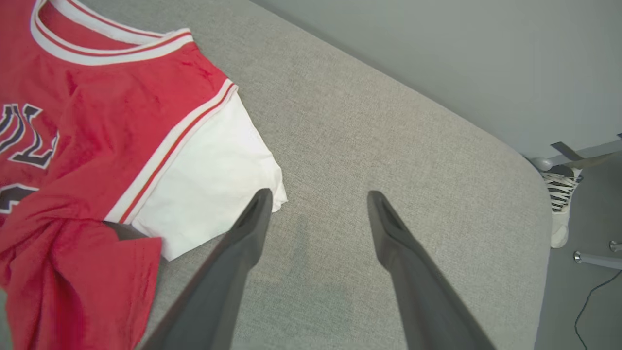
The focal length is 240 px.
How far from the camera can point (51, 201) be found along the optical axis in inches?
6.82

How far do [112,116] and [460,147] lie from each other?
37.3 centimetres

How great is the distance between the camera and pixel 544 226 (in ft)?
1.010

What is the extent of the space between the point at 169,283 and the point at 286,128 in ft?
0.566

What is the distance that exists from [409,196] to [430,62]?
0.950 feet

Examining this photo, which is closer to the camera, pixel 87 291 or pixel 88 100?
pixel 87 291

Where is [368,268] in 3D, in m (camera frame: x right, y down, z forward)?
(0.057, 0.091, 0.231)

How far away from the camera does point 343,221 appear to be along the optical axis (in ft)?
0.770

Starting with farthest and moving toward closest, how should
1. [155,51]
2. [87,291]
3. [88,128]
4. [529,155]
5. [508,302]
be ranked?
[529,155]
[508,302]
[155,51]
[88,128]
[87,291]

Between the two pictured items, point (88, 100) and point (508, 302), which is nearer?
point (88, 100)

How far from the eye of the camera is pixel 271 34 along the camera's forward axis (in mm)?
275

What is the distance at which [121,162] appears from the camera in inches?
7.81

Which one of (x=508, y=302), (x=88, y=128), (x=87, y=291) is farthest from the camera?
(x=508, y=302)

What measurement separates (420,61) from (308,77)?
0.880 feet

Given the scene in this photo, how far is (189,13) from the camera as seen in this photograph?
0.832 ft

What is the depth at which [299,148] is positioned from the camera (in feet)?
0.794

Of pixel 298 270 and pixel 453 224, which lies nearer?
pixel 298 270

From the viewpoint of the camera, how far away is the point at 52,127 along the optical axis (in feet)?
0.629

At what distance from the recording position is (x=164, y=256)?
19.8 cm

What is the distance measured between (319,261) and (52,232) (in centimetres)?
21.2

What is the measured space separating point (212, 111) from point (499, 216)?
348mm

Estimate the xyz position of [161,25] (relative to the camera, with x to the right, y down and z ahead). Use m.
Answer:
(-0.153, -0.154, 0.241)

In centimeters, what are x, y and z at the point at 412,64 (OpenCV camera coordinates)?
(19.1, -20.2, 43.6)
